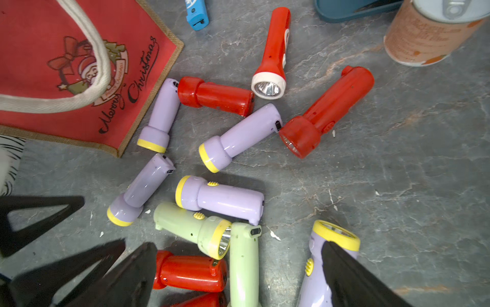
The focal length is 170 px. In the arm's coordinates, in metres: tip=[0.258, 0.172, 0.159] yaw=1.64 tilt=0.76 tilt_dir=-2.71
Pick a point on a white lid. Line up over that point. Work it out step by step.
White lid: pixel (436, 10)
Going straight down, the gripper lands at: (275, 219)
Offset right in the image: about 0.168 m
Offset up in the image: about 0.191 m
Image right, in the arm's axes = (cos(yaw), sin(yaw)) = (cos(1.64), sin(1.64)) = (-0.069, 0.998)
Image up, in the arm's axes = (-sin(yaw), cos(yaw)) = (-0.998, -0.069)
Move = offset right * image right + offset up * image up = 0.168 * (-0.069, 0.998) + 0.191 * (-0.998, -0.069) = (-0.202, 0.154) m
Target = tip + move = (0.258, 0.172) + (-0.202, 0.154) = (0.056, 0.326) m
Distance to move = sqrt((-0.202)^2 + 0.154^2) = 0.254 m
Lined up to begin with (within 0.02 m)? 0.254 >= 0.02, so no
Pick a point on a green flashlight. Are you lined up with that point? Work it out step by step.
Green flashlight: pixel (206, 231)
Going straight down, the gripper lands at: (275, 219)
Offset right in the image: about -0.082 m
Offset up in the image: about -0.014 m
Image right, in the arm's axes = (cos(yaw), sin(yaw)) = (cos(1.64), sin(1.64)) = (-0.069, 0.998)
Image up, in the arm's axes = (-sin(yaw), cos(yaw)) = (-0.998, -0.069)
Move = offset right * image right + offset up * image up = -0.082 * (-0.069, 0.998) + (-0.014) * (-0.998, -0.069) = (0.020, -0.081) m
Target = tip + move = (0.258, 0.172) + (0.020, -0.081) = (0.278, 0.091) m
Distance to move = sqrt(0.020^2 + (-0.081)^2) = 0.083 m
Lined up (within 0.02 m)? 0.083 >= 0.02, so no
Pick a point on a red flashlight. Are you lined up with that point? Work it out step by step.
Red flashlight: pixel (198, 273)
Going straight down, the gripper lands at: (275, 219)
Offset right in the image: about -0.099 m
Offset up in the image: about -0.064 m
Image right, in the arm's axes = (cos(yaw), sin(yaw)) = (cos(1.64), sin(1.64)) = (-0.069, 0.998)
Image up, in the arm's axes = (-sin(yaw), cos(yaw)) = (-0.998, -0.069)
Move = offset right * image right + offset up * image up = -0.099 * (-0.069, 0.998) + (-0.064) * (-0.998, -0.069) = (0.071, -0.094) m
Target = tip + move = (0.258, 0.172) + (0.071, -0.094) = (0.329, 0.078) m
Distance to move = sqrt(0.071^2 + (-0.094)^2) = 0.118 m
Lined up (within 0.02 m)? 0.118 >= 0.02, so no
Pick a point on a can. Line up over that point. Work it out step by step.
Can: pixel (431, 27)
Going straight down, the gripper lands at: (275, 219)
Offset right in the image: about 0.166 m
Offset up in the image: about 0.181 m
Image right, in the arm's axes = (cos(yaw), sin(yaw)) = (cos(1.64), sin(1.64)) = (-0.069, 0.998)
Image up, in the arm's axes = (-sin(yaw), cos(yaw)) = (-0.998, -0.069)
Move = offset right * image right + offset up * image up = 0.166 * (-0.069, 0.998) + 0.181 * (-0.998, -0.069) = (-0.192, 0.153) m
Target = tip + move = (0.258, 0.172) + (-0.192, 0.153) = (0.066, 0.325) m
Distance to move = sqrt((-0.192)^2 + 0.153^2) = 0.246 m
Lined up to begin with (within 0.02 m)? 0.246 >= 0.02, so no
